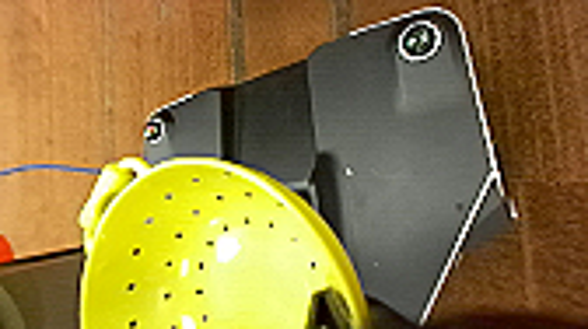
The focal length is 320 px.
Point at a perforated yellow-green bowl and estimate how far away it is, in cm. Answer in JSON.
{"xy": [215, 253], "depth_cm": 16.0}
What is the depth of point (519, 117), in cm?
60.7
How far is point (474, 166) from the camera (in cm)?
38.8
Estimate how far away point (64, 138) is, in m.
1.340
